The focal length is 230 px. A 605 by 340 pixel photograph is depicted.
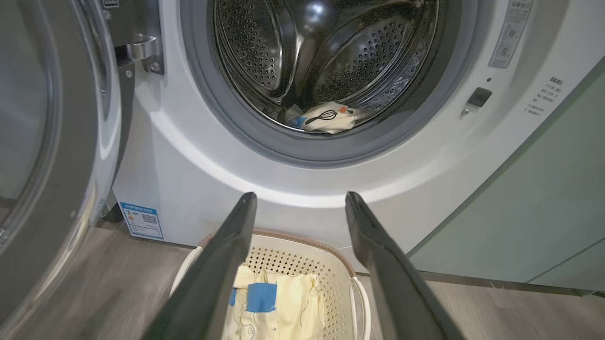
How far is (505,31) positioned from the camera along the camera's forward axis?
0.763ft

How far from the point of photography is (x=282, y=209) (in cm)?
41.2

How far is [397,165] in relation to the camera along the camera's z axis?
35.7 centimetres

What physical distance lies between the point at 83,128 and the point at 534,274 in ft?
3.046

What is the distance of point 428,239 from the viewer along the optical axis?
0.463 meters

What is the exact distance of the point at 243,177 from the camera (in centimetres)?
38.3

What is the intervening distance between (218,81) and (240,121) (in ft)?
0.194

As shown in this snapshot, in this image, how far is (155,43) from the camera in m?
0.250

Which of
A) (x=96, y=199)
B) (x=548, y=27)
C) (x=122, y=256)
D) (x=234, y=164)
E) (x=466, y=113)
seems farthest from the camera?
(x=122, y=256)

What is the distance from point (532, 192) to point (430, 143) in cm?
21.7

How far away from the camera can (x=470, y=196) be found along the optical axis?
14.91 inches

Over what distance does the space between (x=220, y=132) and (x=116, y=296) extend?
1.319ft

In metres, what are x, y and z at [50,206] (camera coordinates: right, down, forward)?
(-0.197, 0.032, 0.173)

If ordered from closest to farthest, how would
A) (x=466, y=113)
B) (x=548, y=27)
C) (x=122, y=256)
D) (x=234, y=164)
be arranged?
1. (x=548, y=27)
2. (x=466, y=113)
3. (x=234, y=164)
4. (x=122, y=256)

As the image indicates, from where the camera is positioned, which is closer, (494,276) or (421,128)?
(421,128)

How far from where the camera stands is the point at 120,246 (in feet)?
1.669

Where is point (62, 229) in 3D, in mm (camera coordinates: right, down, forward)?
(-175, 46, 161)

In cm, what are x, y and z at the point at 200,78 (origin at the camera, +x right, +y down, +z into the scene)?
(-12.3, -10.7, 28.1)

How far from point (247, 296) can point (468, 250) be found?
46.6 cm

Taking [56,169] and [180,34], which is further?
[180,34]

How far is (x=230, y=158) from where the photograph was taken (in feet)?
1.185

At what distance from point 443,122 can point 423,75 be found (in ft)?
0.226

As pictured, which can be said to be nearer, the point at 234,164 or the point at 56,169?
the point at 56,169
